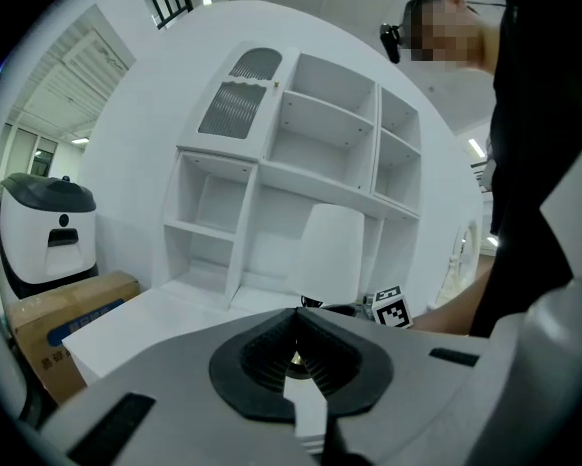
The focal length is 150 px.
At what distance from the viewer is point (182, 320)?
1.090ft

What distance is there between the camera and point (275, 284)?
0.689 meters

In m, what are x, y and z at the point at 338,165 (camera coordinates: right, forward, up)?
(0.250, 0.748, 0.362)

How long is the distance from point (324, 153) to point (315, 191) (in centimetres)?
28.5

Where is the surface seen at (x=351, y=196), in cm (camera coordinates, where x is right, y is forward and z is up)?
(23.4, 55.5, 14.4)

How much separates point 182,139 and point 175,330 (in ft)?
1.908

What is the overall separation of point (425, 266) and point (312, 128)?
46.07 inches

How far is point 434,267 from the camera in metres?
0.873

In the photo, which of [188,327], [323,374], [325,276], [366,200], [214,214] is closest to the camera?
[323,374]

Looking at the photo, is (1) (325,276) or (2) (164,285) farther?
(2) (164,285)

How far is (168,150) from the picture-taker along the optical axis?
0.405 m

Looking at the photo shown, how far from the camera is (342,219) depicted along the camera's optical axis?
0.262m

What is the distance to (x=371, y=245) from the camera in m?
0.800

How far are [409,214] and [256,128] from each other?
0.690 m

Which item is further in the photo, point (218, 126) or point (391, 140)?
point (391, 140)

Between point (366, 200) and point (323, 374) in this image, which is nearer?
point (323, 374)

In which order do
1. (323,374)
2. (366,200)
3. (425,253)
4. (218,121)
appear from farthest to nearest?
(425,253) → (366,200) → (218,121) → (323,374)

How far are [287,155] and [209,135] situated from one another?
39.4 cm

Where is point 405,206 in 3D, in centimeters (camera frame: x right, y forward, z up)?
(48.4, 54.2, 11.7)

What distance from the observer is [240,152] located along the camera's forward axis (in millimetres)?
437

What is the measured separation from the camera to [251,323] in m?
0.082

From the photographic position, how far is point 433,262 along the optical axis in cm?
86.7

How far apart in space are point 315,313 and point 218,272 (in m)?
0.688
